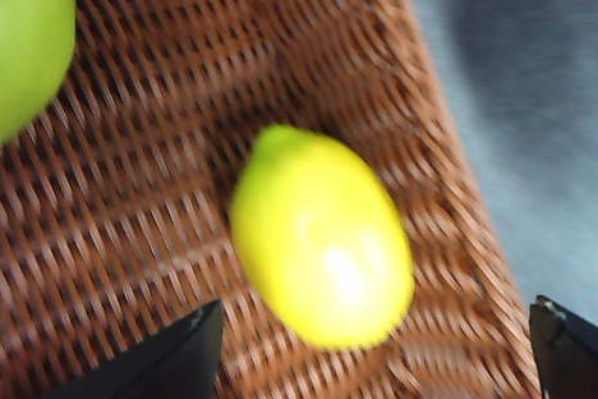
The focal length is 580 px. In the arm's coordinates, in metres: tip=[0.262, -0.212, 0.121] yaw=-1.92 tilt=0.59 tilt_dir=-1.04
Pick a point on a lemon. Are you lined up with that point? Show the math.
Lemon: at (321, 239)
Spot straight below the gripper: (312, 299)
Offset right in the image ~ 0.002 m
Offset up in the image ~ 0.019 m
Image right, in the arm's axes = (cos(yaw), sin(yaw)) = (cos(-1.92), sin(-1.92)) = (-0.342, -0.940)
Image up, in the arm's axes = (-sin(yaw), cos(yaw)) = (0.940, -0.342)
Move = offset right * image right + offset up * image up = 0.002 * (-0.342, -0.940) + 0.019 * (0.940, -0.342) = (0.017, -0.008) m
Goal = tip + move = (0.262, -0.212) + (0.017, -0.008) = (0.279, -0.220) m
Distance to move = sqrt(0.017**2 + (-0.008)**2) = 0.019 m
Lined up (within 0.02 m)? 0.019 < 0.02, so yes
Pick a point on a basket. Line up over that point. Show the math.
Basket: at (153, 148)
Spot straight below the gripper: (312, 299)
Offset right in the image ~ -0.046 m
Offset up in the image ~ 0.053 m
Image right, in the arm's axes = (cos(yaw), sin(yaw)) = (cos(-1.92), sin(-1.92)) = (-0.342, -0.940)
Image up, in the arm's axes = (-sin(yaw), cos(yaw)) = (0.940, -0.342)
Move = offset right * image right + offset up * image up = -0.046 * (-0.342, -0.940) + 0.053 * (0.940, -0.342) = (0.066, 0.025) m
Goal = tip + move = (0.262, -0.212) + (0.066, 0.025) = (0.328, -0.187) m
Distance to move = sqrt(0.066**2 + 0.025**2) = 0.071 m
Lined up to begin with (within 0.02 m)? 0.071 >= 0.02, so no
